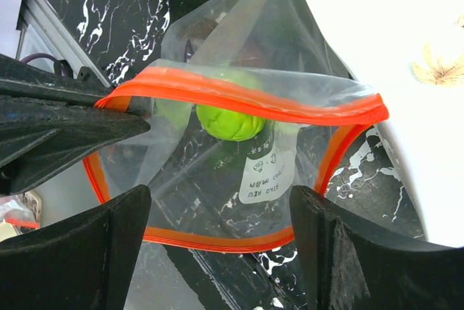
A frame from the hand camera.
The lateral shift required before the jaws line up with the garlic bulb at (457,50) is 15.9 cm right.
Seen from the camera, the garlic bulb at (457,50) lies at a depth of 18.6 cm.
